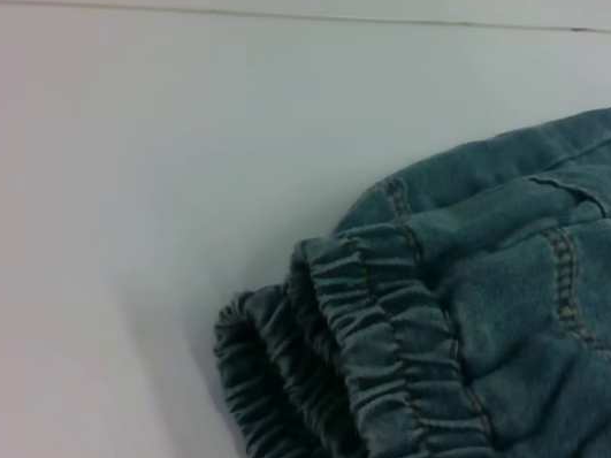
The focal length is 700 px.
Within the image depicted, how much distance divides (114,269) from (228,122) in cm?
10.5

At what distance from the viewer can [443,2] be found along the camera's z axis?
487 millimetres

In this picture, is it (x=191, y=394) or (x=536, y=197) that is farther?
(x=536, y=197)

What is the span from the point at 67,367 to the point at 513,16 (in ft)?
1.349

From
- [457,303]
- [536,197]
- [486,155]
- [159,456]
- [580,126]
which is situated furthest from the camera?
[580,126]

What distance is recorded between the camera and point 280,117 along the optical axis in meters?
0.341

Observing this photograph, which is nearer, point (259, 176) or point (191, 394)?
point (191, 394)

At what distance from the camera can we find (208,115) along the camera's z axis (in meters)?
0.326

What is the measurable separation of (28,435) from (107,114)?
0.495 ft

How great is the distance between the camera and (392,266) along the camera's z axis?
0.789 feet

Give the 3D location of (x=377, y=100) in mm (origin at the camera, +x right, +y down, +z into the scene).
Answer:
(39, -69, 378)

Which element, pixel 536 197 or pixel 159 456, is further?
pixel 536 197

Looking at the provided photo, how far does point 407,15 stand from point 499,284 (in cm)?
26.1

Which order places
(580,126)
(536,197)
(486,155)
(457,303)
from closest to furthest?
(457,303) < (536,197) < (486,155) < (580,126)

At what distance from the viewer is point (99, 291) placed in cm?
24.1

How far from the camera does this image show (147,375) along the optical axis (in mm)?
223

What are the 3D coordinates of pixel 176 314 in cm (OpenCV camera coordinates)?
(-4.5, 3.0, 24.3)

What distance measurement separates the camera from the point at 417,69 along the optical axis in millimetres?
413

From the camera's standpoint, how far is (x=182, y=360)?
230 mm

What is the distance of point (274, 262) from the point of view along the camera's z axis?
0.274 metres

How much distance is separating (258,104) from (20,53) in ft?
0.353

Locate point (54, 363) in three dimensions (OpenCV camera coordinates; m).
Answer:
(-0.078, 0.042, 0.218)

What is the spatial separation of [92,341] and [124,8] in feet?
0.679
